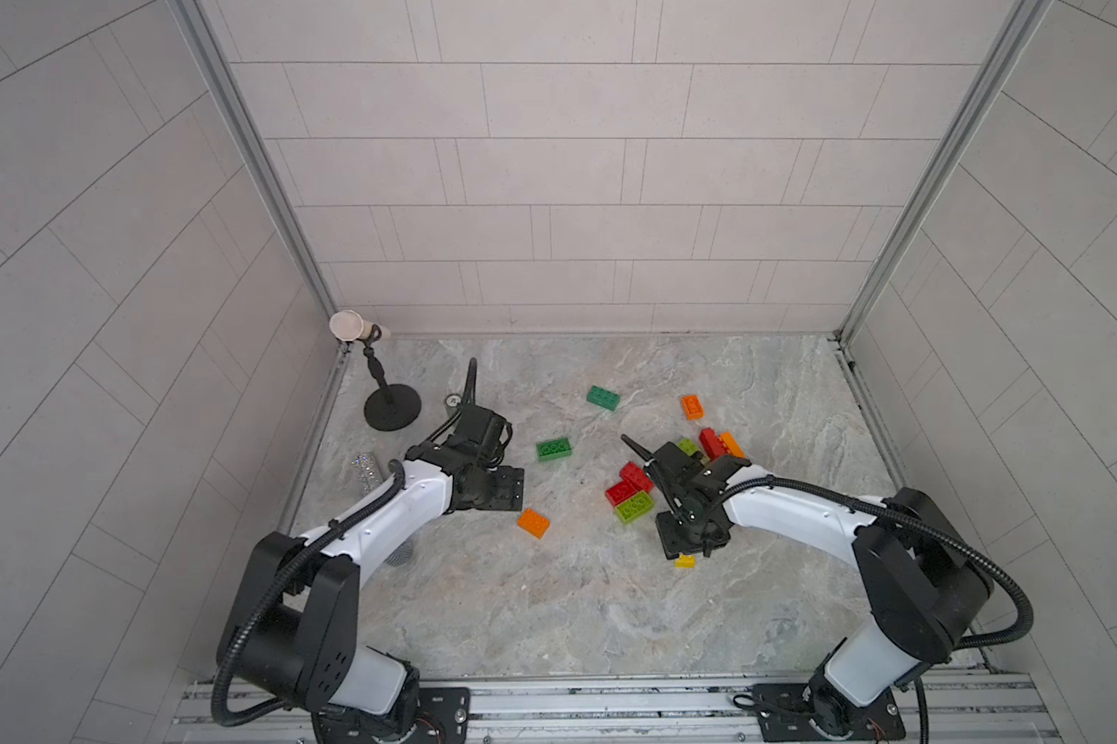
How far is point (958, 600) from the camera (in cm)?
46.0
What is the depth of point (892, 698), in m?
0.747
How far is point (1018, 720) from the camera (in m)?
0.732
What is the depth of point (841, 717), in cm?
64.0
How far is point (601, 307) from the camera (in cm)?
119.4
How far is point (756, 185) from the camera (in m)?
0.970
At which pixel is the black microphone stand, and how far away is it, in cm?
(389, 408), 105.7 cm
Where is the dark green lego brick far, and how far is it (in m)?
(598, 396), 1.082 m
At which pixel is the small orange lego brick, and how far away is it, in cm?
(693, 409), 105.8 cm
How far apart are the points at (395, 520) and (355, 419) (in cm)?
59.7
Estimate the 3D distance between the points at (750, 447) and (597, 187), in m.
0.571
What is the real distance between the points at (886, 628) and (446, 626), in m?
0.599
